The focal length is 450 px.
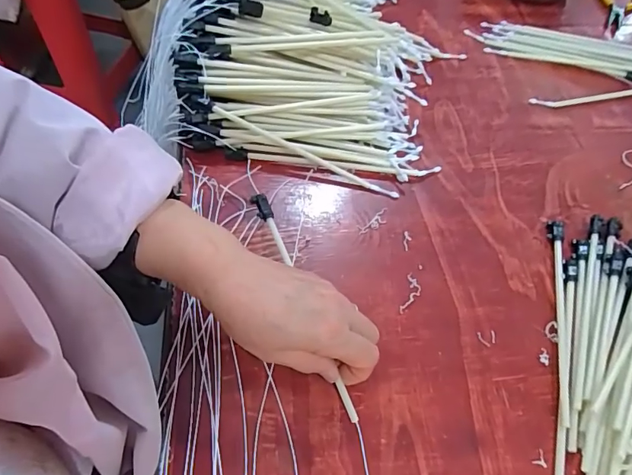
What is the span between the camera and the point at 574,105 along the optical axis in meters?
0.57

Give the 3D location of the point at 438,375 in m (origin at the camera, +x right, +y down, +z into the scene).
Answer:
(0.098, 0.113, 0.359)

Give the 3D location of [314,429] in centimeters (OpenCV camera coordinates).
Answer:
(-0.1, 14.4, 32.4)

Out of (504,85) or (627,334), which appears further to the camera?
(504,85)

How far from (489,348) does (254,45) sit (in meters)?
0.38

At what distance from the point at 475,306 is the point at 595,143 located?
27.5cm

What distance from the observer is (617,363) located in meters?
0.36

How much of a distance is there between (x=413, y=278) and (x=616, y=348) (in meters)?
0.17

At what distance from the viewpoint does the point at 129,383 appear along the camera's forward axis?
7.78 inches

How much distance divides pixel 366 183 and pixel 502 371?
0.22 metres

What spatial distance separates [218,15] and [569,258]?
1.384 ft

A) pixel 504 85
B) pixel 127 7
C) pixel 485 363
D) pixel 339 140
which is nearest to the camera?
pixel 485 363

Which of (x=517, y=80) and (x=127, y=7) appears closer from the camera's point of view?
(x=517, y=80)

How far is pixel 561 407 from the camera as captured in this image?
1.140 ft

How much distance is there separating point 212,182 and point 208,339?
0.17 metres

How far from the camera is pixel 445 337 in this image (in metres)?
0.38

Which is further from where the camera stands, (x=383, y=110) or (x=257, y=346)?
(x=383, y=110)

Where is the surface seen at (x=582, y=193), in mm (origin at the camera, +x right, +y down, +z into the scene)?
(276, -44, 485)

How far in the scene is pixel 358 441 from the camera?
1.056ft

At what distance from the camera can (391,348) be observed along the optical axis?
0.37 m

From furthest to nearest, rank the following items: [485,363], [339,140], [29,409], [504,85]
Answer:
[504,85] > [339,140] > [485,363] > [29,409]

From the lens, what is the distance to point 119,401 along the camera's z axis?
0.20 metres

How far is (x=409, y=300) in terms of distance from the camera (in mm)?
393
